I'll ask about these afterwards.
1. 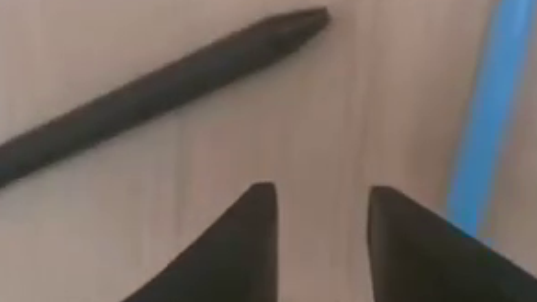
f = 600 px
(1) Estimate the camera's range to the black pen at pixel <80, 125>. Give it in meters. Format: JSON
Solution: {"answer_m": 0.141}
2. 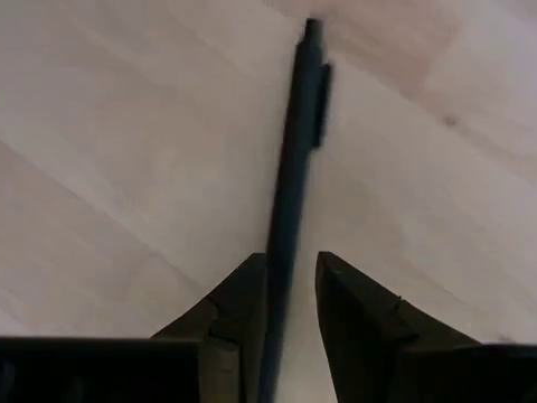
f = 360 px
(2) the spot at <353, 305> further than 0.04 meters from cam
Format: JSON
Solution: {"answer": true}
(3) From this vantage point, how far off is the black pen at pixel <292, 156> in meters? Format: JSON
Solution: {"answer_m": 0.122}
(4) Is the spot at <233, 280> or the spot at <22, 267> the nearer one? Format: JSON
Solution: {"answer": "spot at <233, 280>"}
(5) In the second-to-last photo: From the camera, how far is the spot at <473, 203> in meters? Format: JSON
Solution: {"answer_m": 0.128}
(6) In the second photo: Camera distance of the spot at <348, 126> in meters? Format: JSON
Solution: {"answer_m": 0.129}
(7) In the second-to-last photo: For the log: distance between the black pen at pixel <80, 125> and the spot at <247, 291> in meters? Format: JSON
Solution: {"answer_m": 0.088}
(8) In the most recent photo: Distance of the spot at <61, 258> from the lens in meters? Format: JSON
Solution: {"answer_m": 0.125}
